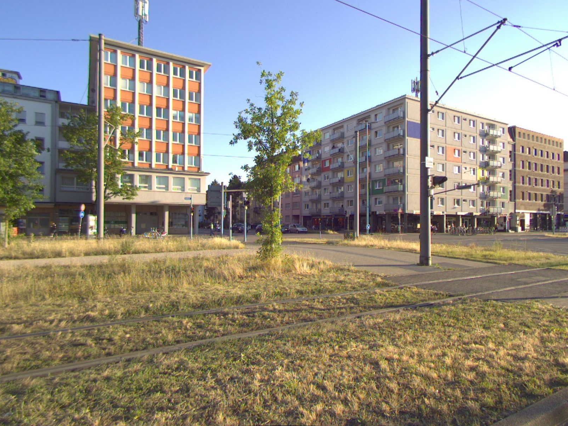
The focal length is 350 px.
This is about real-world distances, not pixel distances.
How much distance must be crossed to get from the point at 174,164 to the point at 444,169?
44.1 metres

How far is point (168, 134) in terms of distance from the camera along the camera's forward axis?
45.8 m

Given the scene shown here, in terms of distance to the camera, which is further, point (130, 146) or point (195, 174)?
point (195, 174)

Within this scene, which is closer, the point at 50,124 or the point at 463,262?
the point at 463,262

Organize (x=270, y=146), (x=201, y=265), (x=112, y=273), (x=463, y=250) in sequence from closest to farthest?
(x=112, y=273) → (x=270, y=146) → (x=201, y=265) → (x=463, y=250)

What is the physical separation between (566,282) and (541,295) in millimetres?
2237

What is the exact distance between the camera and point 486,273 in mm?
9812

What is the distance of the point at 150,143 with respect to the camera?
44632 millimetres

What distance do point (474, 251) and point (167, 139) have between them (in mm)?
40364

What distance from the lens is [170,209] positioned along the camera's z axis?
52.3m

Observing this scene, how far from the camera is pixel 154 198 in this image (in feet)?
146

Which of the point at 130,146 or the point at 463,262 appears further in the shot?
the point at 130,146

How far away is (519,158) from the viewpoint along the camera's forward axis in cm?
7242

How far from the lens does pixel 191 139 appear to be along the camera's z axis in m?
47.5

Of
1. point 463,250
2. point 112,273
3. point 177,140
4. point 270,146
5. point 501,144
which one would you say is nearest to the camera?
point 112,273

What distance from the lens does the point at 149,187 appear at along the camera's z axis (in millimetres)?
44147

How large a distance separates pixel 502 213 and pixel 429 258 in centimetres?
6832

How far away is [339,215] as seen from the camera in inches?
3022

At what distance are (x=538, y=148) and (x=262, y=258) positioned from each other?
88495 millimetres

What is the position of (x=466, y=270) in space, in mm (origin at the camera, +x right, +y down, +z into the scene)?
(5555, 1672, 10584)

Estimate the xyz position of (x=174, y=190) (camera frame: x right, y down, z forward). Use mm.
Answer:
(-14347, -2868, 45665)

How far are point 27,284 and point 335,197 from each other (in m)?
64.4

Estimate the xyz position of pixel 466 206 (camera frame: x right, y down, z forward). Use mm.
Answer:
(32871, -1200, 62844)
